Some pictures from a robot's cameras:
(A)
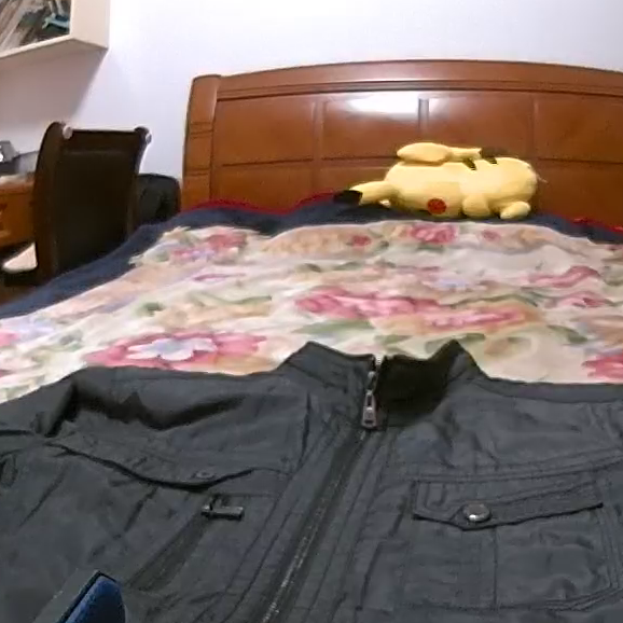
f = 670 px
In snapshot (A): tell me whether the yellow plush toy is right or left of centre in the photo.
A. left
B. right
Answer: B
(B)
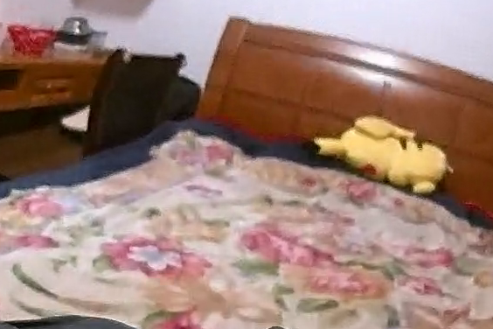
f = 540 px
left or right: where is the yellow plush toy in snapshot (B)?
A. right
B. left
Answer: A
